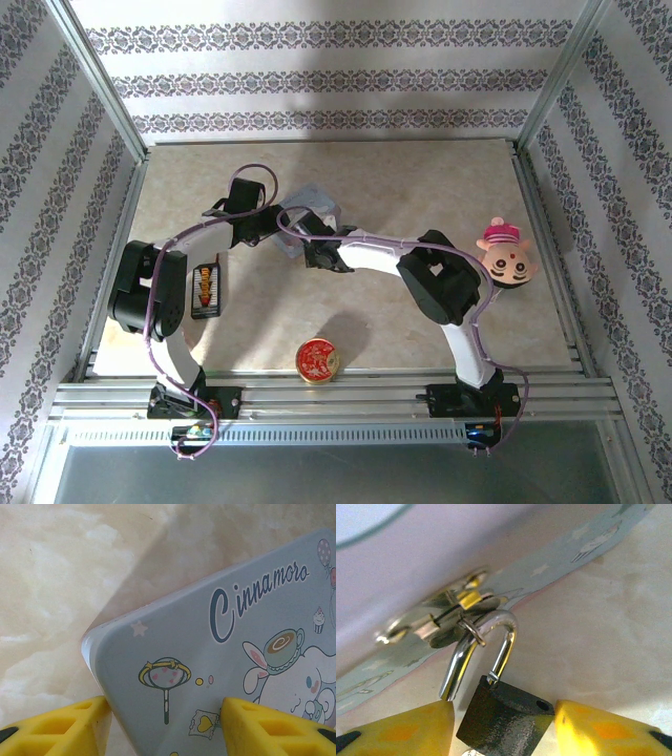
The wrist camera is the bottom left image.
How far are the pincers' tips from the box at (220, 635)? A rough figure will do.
Around 0.04 m to the box at (220, 635).
